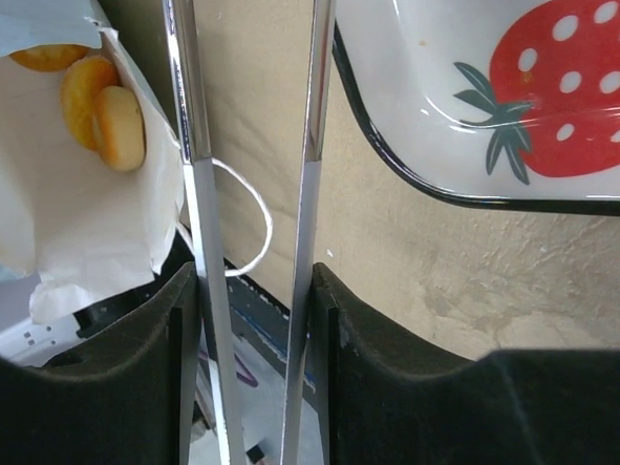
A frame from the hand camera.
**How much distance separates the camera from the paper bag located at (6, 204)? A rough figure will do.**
about 38 centimetres

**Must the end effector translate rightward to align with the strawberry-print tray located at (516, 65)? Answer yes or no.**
yes

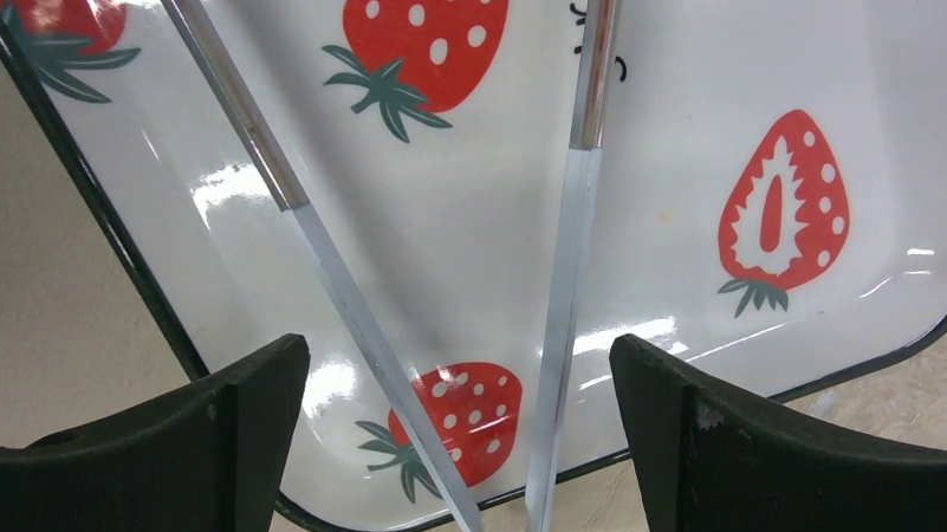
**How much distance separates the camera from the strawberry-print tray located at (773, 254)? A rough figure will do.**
about 18 centimetres

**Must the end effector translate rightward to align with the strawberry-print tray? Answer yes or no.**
yes

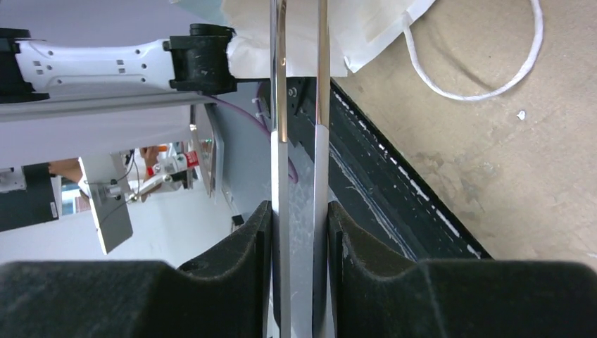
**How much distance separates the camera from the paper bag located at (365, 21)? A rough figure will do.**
about 28 centimetres

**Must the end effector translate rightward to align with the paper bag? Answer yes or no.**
yes

